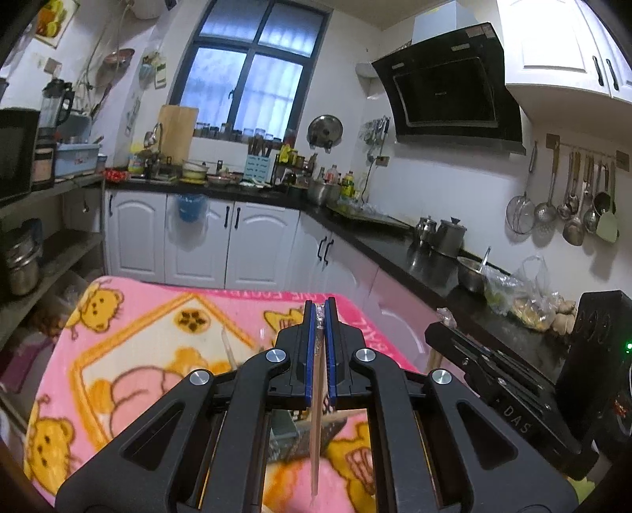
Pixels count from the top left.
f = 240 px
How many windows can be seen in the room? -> One window.
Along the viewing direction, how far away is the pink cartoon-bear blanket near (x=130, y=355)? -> approximately 330 millimeters
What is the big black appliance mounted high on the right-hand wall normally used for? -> It draws away smoke, steam and smells from cooking.
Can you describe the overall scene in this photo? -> This is a kitchen with white walls, white cabinets and a dark countertop running around the corner. Cooking utensils hang on the right wall, and shelves with kitchenware stand on the left. In front, black gripper jaws hold a thin stick above a surface covered with a pink cartoon-print cloth.
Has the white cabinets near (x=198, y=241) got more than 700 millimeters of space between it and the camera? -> yes
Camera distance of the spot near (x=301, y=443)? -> approximately 234 millimeters
